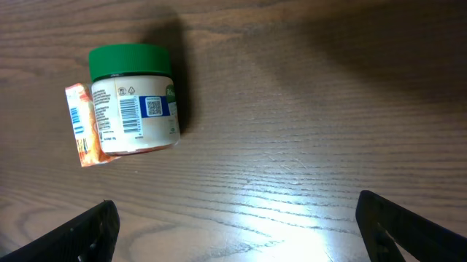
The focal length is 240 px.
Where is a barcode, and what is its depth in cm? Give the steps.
Location: (128, 102)
Endpoints: (128, 98), (132, 132)
Size in the image = sqrt((132 - 128)**2 + (132 - 98)**2) = 34 px
True size ~ 2.6 cm
Depth = focal length * true size / size in the image = 240 * 2.6 / 34 = 18.4 cm
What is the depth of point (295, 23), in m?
0.187
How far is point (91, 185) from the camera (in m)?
0.291
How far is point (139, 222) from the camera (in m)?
0.270
